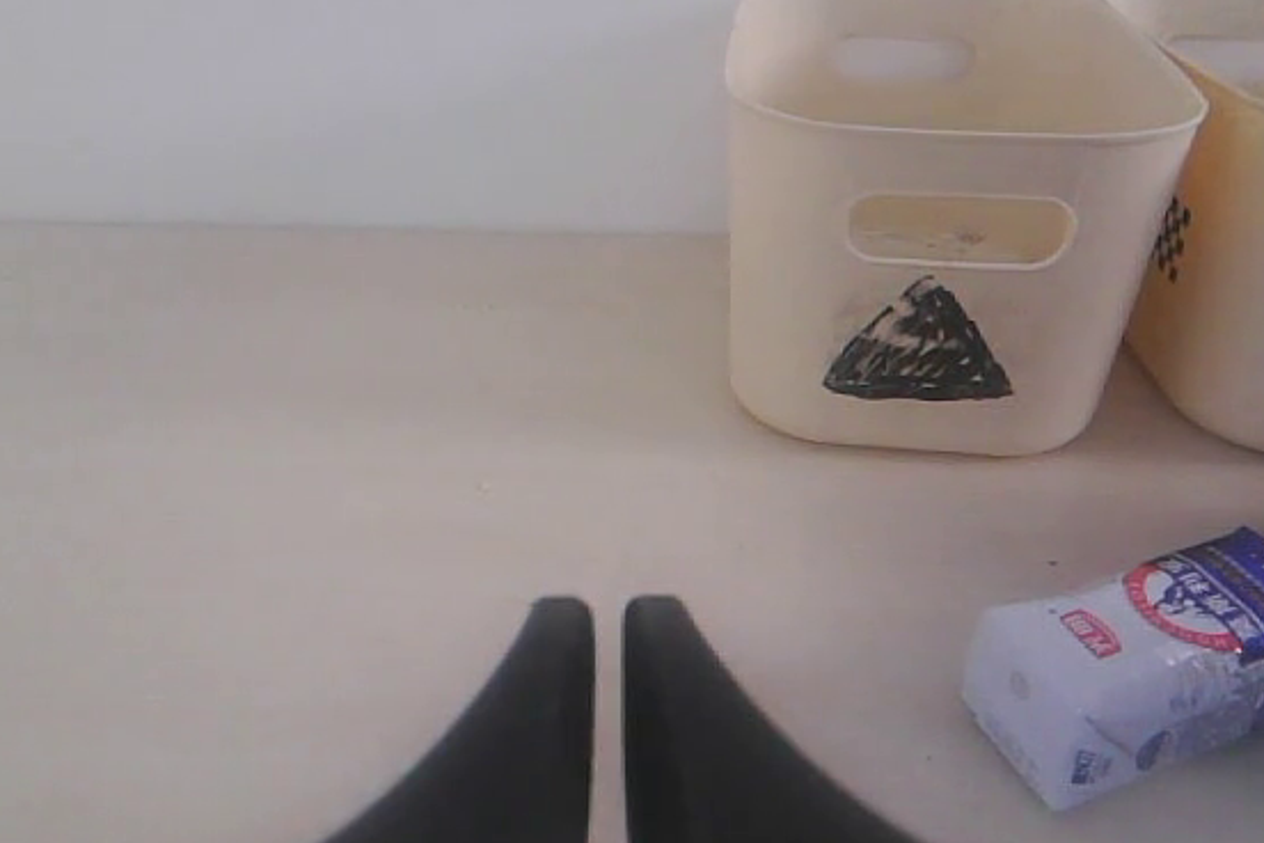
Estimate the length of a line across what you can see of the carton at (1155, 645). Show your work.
True span ≈ 5.7 cm
Endpoints: (1126, 574), (1200, 754)
Apparent span = √((1200 - 1126)² + (754 - 574)²) = 195 px
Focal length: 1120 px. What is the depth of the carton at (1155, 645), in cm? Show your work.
Depth = focal length · true span / apparent span = 1120 · 5.7 / 195 = 32.7 cm
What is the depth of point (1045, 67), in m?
0.571
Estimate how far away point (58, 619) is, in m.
0.401
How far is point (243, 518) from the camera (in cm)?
45.2
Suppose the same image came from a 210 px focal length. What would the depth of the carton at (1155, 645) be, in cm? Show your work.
Depth = focal length · true span / apparent span = 210 · 5.7 / 195 = 6.1 cm
